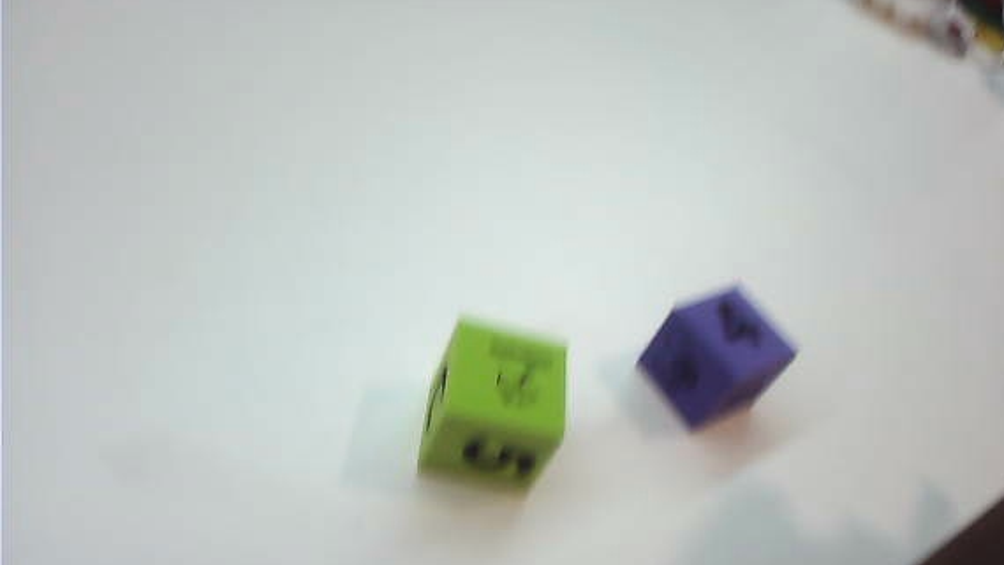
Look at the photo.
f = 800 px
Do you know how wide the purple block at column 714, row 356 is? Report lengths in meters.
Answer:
Maybe 0.065 m.
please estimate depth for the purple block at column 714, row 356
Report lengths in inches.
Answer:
Maybe 15.3 in.
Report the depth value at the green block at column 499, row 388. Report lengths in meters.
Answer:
Roughly 0.323 m.
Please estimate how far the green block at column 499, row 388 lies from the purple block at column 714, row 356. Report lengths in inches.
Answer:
Close to 4.6 in.
